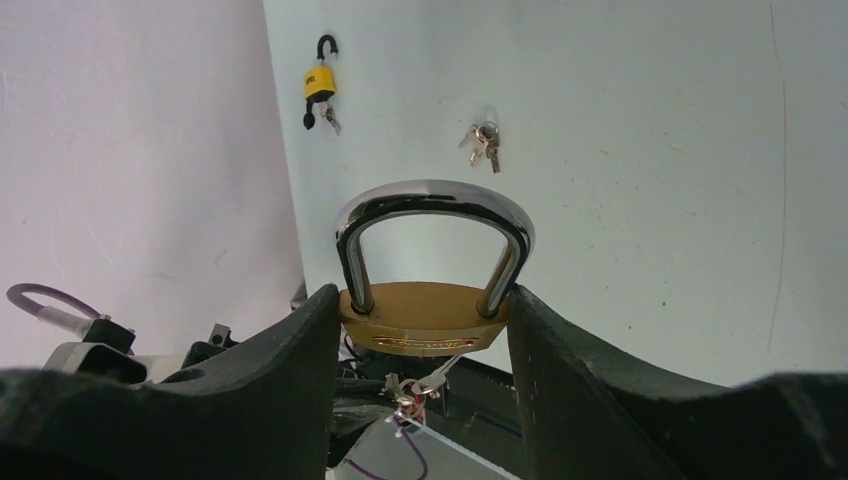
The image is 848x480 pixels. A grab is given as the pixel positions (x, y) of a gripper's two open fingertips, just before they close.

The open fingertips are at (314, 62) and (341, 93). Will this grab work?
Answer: Yes

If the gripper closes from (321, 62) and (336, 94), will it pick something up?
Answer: Yes

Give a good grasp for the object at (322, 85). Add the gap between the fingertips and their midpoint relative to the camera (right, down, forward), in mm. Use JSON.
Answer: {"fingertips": [[316, 60], [339, 97]], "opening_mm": 72, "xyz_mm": [-138, -226, 596]}

